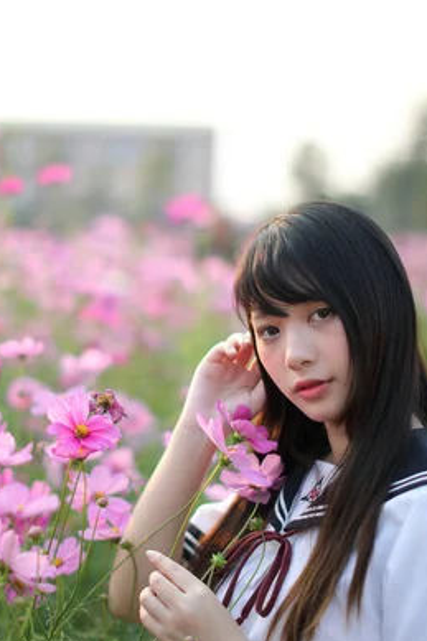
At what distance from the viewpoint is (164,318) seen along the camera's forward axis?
3560 mm

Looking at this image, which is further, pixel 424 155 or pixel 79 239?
pixel 424 155

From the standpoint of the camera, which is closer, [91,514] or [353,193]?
[91,514]

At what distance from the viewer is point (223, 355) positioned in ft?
4.01

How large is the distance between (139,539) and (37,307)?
2112 millimetres

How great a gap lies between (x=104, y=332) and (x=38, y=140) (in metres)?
6.18

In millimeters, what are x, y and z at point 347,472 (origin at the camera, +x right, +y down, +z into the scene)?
(131, 149, 985)

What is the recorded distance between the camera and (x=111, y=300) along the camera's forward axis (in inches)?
113

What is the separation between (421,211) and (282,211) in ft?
26.4

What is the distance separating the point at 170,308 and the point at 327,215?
249cm

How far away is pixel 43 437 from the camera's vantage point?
5.81 ft

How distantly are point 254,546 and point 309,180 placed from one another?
7.58m

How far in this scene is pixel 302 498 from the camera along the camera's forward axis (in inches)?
42.4

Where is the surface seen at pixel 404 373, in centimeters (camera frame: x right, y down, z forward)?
(19, 5, 101)

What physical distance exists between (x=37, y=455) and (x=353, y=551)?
578 millimetres

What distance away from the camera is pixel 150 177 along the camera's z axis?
8866 millimetres

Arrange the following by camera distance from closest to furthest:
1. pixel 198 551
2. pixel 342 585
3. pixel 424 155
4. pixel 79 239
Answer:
pixel 342 585
pixel 198 551
pixel 79 239
pixel 424 155

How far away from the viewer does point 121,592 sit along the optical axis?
1147mm

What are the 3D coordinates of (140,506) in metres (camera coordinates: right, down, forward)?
(-0.09, 0.22, 1.17)

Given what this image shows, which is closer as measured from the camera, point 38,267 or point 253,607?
point 253,607

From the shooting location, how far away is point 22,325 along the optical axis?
2970 mm

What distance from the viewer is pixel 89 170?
800 cm

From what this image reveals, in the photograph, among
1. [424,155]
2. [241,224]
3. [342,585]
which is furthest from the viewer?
[424,155]
